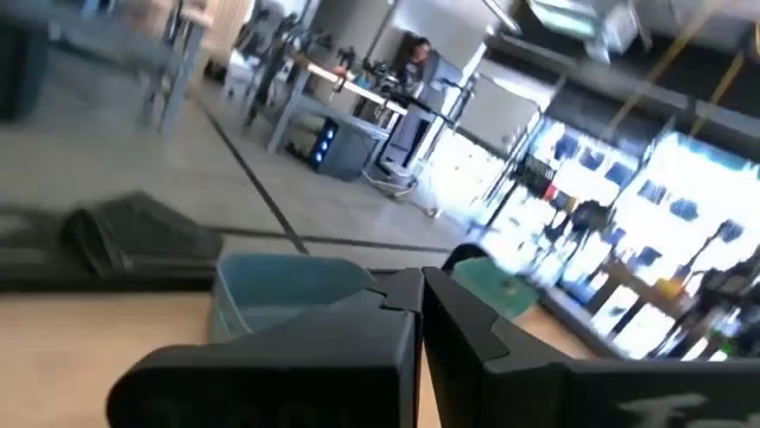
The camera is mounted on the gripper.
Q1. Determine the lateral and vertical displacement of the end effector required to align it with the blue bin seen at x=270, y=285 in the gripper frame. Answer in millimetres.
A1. left: 111 mm / down: 117 mm

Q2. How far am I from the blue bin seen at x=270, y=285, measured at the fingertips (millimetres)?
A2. 258 mm

